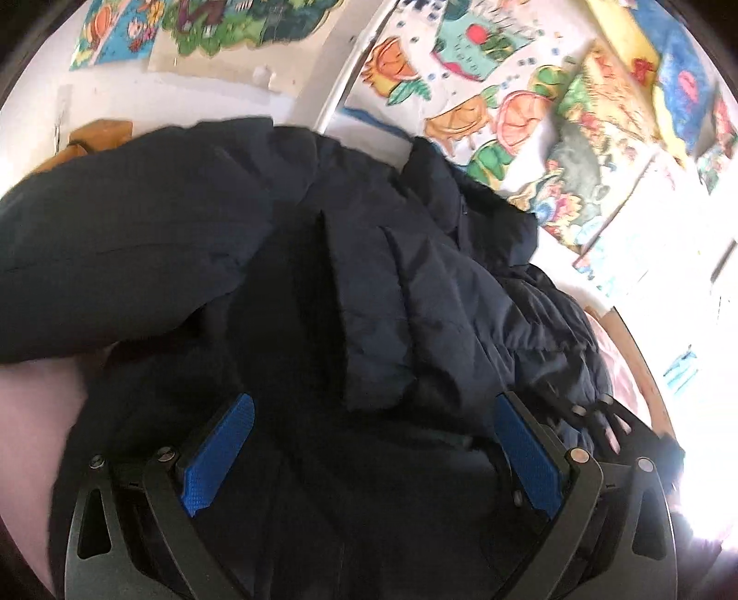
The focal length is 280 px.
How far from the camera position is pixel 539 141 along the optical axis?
32.8 centimetres

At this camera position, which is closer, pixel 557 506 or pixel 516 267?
pixel 557 506

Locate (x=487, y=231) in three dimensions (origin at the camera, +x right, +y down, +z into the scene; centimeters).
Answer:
(16.2, -10.7, 37.1)

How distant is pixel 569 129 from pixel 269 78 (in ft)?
1.42

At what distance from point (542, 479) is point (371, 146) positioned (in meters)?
0.41

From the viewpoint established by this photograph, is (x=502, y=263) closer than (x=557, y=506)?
No

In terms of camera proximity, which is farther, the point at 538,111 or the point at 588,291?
the point at 588,291

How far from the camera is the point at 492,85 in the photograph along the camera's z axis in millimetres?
285

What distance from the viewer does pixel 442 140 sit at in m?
0.36

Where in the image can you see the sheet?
(36,415)

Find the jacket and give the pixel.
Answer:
(378, 286)

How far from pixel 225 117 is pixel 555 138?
1.569 ft

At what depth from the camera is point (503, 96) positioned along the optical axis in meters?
0.29

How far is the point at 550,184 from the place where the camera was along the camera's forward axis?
1.245ft

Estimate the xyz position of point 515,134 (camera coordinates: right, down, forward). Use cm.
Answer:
(21.6, -26.1, 33.2)

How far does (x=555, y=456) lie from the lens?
6.2 centimetres

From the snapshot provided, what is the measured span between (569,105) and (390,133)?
281 millimetres

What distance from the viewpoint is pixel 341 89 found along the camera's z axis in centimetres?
29.1

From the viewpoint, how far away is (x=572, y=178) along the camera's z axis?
14.25 inches
